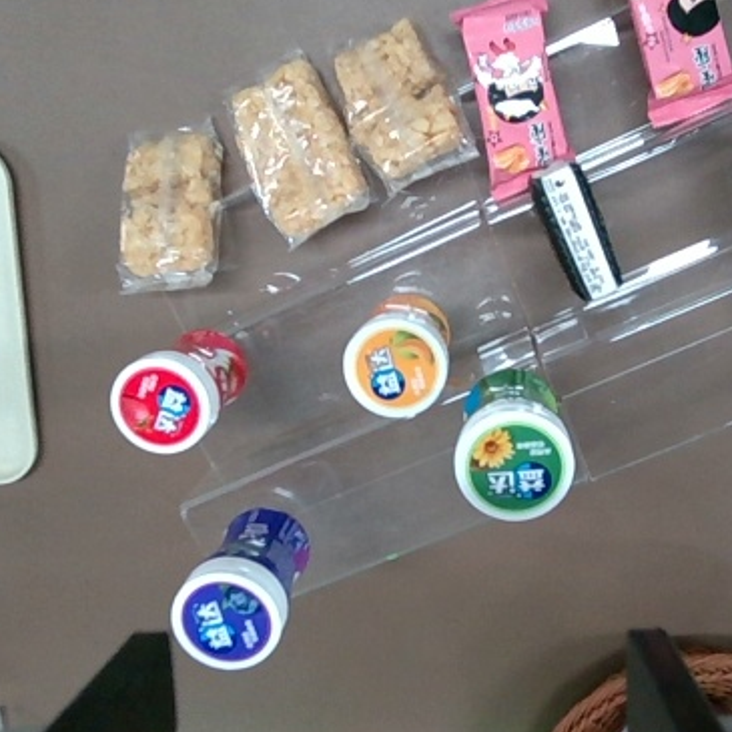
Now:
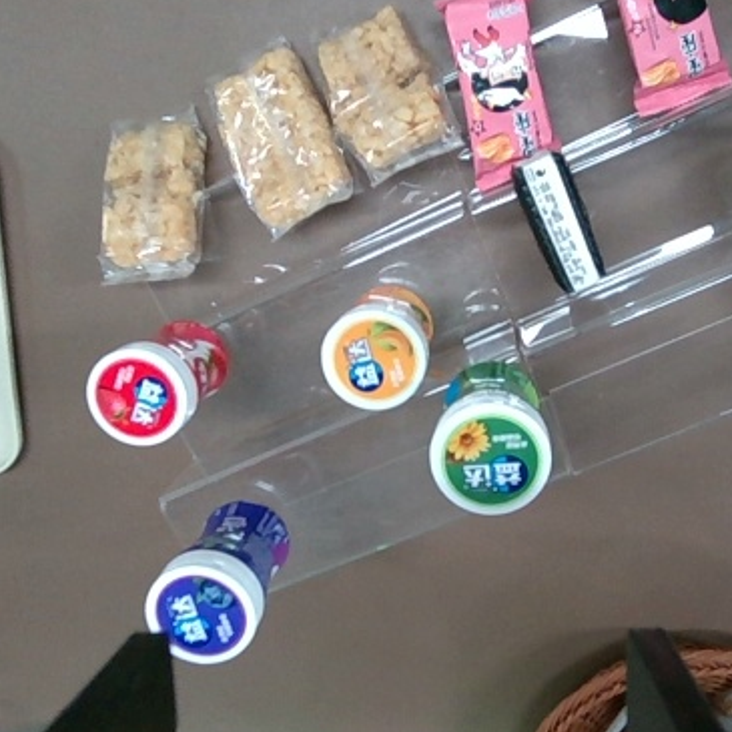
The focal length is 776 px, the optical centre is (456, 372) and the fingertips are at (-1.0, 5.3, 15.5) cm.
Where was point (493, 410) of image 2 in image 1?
[517, 417]
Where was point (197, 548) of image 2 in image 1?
[221, 555]
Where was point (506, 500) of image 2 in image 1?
[529, 506]
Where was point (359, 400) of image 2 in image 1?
[381, 408]
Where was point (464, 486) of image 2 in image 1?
[488, 492]
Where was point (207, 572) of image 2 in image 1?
[233, 579]
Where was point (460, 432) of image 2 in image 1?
[484, 439]
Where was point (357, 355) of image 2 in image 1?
[379, 364]
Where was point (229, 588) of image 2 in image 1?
[255, 594]
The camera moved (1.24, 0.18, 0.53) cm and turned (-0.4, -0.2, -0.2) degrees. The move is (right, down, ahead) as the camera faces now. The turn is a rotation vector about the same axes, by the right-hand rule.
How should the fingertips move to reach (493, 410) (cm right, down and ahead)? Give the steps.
Same point in image 1: (517, 417)
Lens distortion: small
Corrected for the turn = (517, 417) rotated by (0.4, 0.2, 0.2) degrees = (520, 412)
Disparity in x = 520 - 493 = 27 px
Pixels from centre = 520 - 456 = 64 px
Depth = (focal length · move right - pixels from centre · move ahead) / disparity = (776 · 1.24 - 64 · 0.53) / 27 = (962.24 - 33.92) / 27 = 928.32 / 27 = 34.4 cm
Right of the camera = (x - centre x) · depth / focal length = (493 - 456) · 34.4 / 776 = 1.6 cm
Down from the camera = (y - centre y) · depth / focal length = (410 - 372) · 34.4 / 776 = 1.7 cm
Offset = (right, down, depth) - fingertips = (1.6, 1.7, 34.4) - (-1.0, 5.3, 15.5) = (2.6, -3.6, 18.9) cm
If I closed now, would that point be between the fingertips? no
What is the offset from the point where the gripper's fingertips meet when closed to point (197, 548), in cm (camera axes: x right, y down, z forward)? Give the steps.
Same point in image 1: (221, 555)
Lens distortion: small
Corrected for the turn = (221, 555) rotated by (0.4, 0.2, 0.2) degrees = (224, 548)
Disparity in x = 224 - 197 = 27 px
Pixels from centre = 224 - 456 = -232 px
Depth = (focal length · move right - pixels from centre · move ahead) / disparity = (776 · 1.24 - (-232) · 0.53) / 27 = (962.24 - (-122.96)) / 27 = 1085.2 / 27 = 40.2 cm
Right of the camera = (x - centre x) · depth / focal length = (197 - 456) · 40.2 / 776 = -13.4 cm
Down from the camera = (y - centre y) · depth / focal length = (548 - 372) · 40.2 / 776 = 9.1 cm
Offset = (right, down, depth) - fingertips = (-13.4, 9.1, 40.2) - (-1.0, 5.3, 15.5) = (-12.4, 3.8, 24.7) cm
If I closed now, would that point be between the fingertips? no
